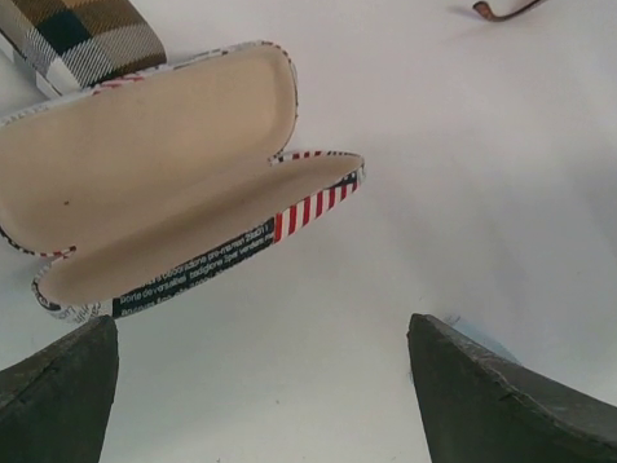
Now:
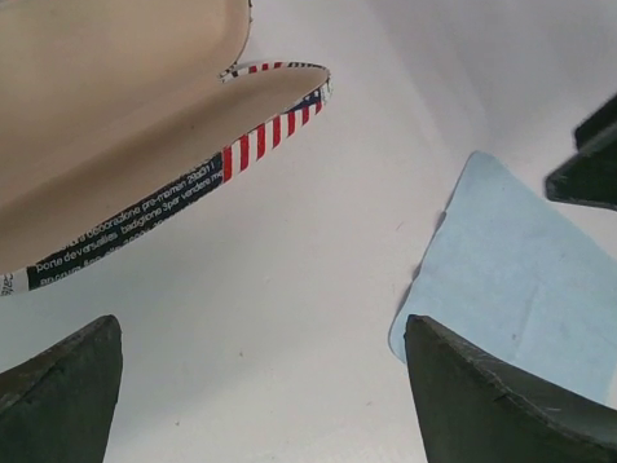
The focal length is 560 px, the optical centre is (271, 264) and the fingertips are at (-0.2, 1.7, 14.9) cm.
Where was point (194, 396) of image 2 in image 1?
[235, 435]
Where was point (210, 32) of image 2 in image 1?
[262, 125]
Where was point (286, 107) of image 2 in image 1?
[328, 185]
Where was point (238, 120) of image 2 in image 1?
[284, 195]
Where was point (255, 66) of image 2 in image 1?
[298, 154]
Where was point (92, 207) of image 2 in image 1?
[157, 259]
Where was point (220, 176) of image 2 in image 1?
[272, 237]
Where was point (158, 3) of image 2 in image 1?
[223, 99]
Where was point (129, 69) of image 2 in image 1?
[195, 150]
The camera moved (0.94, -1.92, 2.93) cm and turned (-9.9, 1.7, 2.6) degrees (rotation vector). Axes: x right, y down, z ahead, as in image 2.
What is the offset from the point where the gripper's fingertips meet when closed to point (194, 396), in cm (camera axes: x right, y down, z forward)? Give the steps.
In image 1: (235, 435)
Lens distortion: small
With the camera's turn undone = (235, 435) rotated by (9.9, -1.7, -2.6) degrees = (225, 336)
Parallax in y = 336 - 396 = -60 px
Pixels from centre = 336 - 264 = 72 px
Depth = (focal length * move down - pixels from centre * move ahead) / parallax = (560 * (-1.92) - 72 * 2.93) / (-60) = (-1075.2 - 210.96) / (-60) = -1286.16 / (-60) = 21.4 cm
Right of the camera = (x - centre x) * depth / focal length = (194 - 271) * 21.4 / 560 = -2.9 cm
Down from the camera = (y - centre y) * depth / focal length = (396 - 264) * 21.4 / 560 = 5.0 cm
Offset = (right, down, depth) - fingertips = (-2.9, 5.0, 21.4) - (-0.2, 1.7, 14.9) = (-2.7, 3.3, 6.5) cm
Between the fingers? no
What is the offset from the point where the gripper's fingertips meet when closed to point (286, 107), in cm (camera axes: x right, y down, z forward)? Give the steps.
In image 1: (328, 185)
Lens distortion: small
With the camera's turn undone = (328, 185) rotated by (9.9, -1.7, -2.6) degrees = (307, 81)
Parallax in y = 81 - 107 = -26 px
Pixels from centre = 81 - 264 = -183 px
Depth = (focal length * move down - pixels from centre * move ahead) / parallax = (560 * (-1.92) - (-183) * 2.93) / (-26) = (-1075.2 - (-536.19)) / (-26) = -539.01 / (-26) = 20.7 cm
Right of the camera = (x - centre x) * depth / focal length = (286 - 271) * 20.7 / 560 = 0.6 cm
Down from the camera = (y - centre y) * depth / focal length = (107 - 264) * 20.7 / 560 = -5.8 cm
Offset = (right, down, depth) - fingertips = (0.6, -5.8, 20.7) - (-0.2, 1.7, 14.9) = (0.8, -7.5, 5.8) cm
Between the fingers? no
